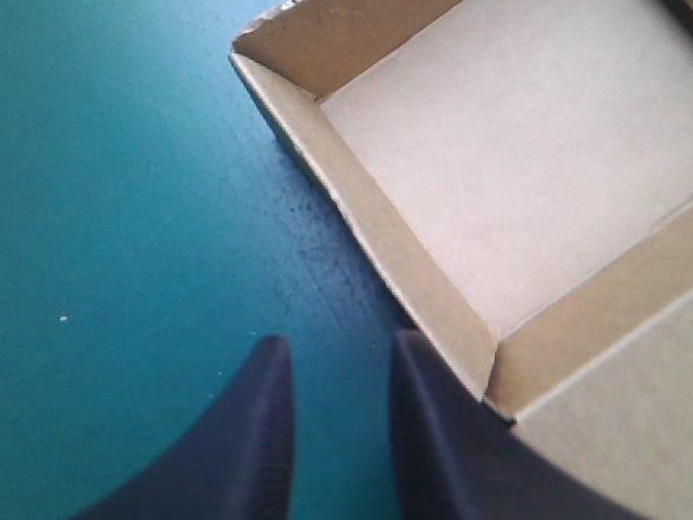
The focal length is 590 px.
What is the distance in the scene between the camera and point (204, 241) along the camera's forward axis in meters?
0.35

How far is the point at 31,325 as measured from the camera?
1.155 feet

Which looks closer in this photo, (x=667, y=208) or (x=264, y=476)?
(x=264, y=476)

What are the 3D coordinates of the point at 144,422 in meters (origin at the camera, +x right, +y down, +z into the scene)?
(-0.116, 0.093, 0.343)

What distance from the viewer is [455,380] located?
96 millimetres

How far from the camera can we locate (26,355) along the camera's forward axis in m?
0.35

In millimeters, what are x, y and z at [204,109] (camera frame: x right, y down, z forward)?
(-87, -92, 353)

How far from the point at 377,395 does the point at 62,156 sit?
0.24m

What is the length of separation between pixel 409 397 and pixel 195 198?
0.919ft

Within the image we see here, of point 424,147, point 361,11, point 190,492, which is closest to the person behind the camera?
point 190,492

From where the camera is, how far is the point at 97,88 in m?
0.36

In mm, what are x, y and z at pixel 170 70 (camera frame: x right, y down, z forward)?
(-109, -117, 357)

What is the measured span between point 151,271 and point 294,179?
10.1cm

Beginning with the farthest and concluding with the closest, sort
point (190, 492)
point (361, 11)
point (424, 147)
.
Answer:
1. point (424, 147)
2. point (361, 11)
3. point (190, 492)

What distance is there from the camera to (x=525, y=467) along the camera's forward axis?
0.07m

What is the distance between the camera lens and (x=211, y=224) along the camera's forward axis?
348mm

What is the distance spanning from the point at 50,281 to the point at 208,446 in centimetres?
31.7

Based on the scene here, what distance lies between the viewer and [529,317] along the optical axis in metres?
0.33

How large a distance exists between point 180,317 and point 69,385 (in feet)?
0.25

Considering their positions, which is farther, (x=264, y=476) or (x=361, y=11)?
(x=361, y=11)

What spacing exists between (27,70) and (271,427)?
36.3 cm

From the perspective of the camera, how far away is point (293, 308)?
0.34 metres
